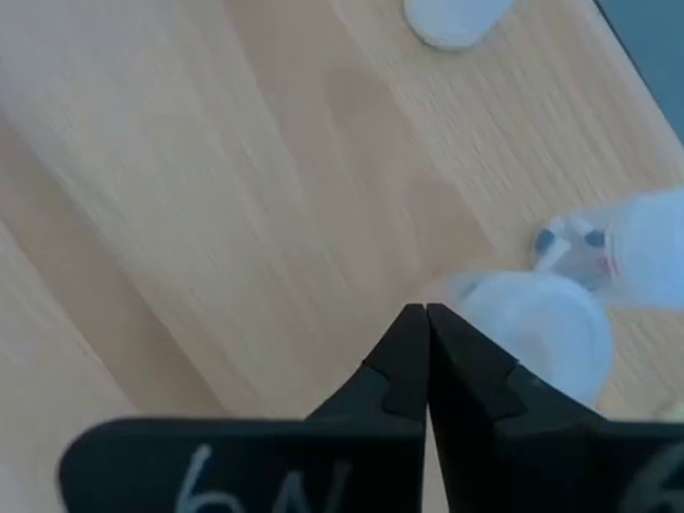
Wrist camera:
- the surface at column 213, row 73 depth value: 0.150 m
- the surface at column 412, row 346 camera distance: 0.082 m
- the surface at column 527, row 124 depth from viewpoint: 0.162 m
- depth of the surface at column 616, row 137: 0.166 m
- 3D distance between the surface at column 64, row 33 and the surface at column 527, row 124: 0.155 m
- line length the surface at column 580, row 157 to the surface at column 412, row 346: 0.124 m
